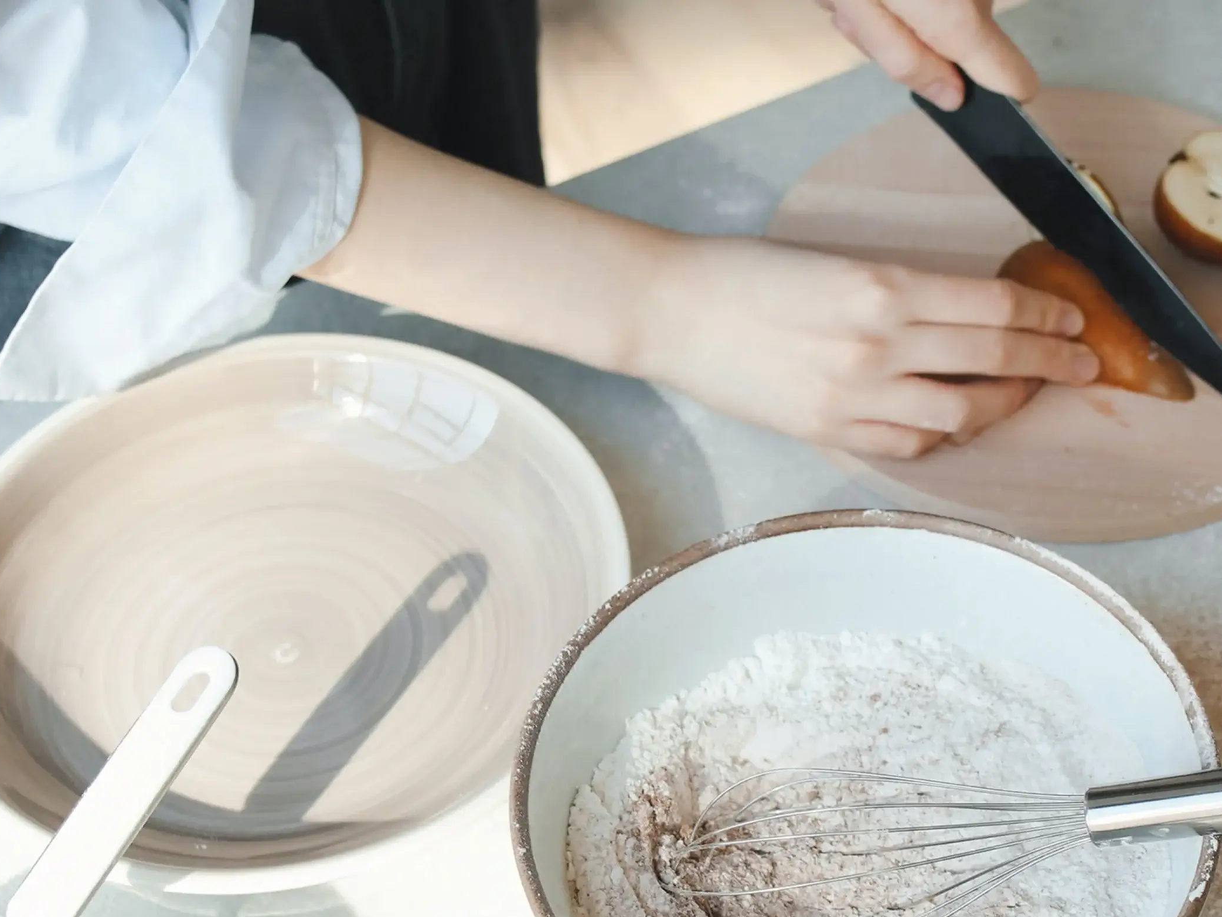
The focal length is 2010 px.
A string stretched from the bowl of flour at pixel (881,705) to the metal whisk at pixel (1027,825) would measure eight centimetres.
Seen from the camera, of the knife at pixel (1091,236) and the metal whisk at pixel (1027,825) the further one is the knife.
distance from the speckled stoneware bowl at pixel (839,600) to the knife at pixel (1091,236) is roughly twenty centimetres
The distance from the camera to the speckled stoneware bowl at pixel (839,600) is sixty-seven centimetres.
